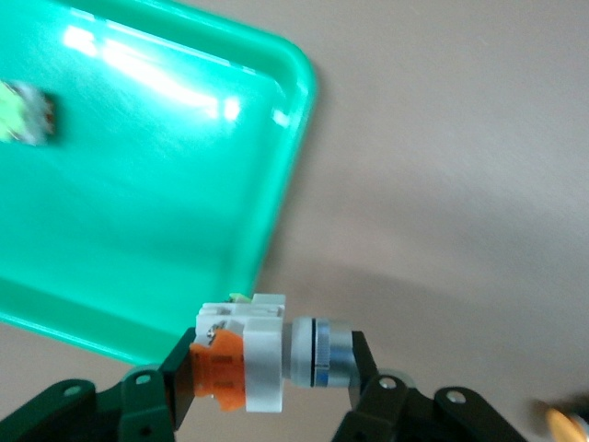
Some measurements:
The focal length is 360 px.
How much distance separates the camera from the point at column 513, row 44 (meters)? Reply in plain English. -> I'd estimate 0.226 m.
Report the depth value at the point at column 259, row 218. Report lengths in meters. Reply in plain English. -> The depth is 0.252 m.
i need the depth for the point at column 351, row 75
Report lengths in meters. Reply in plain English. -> Looks like 0.235 m.
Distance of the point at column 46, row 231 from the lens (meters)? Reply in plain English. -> 0.271 m, roughly.
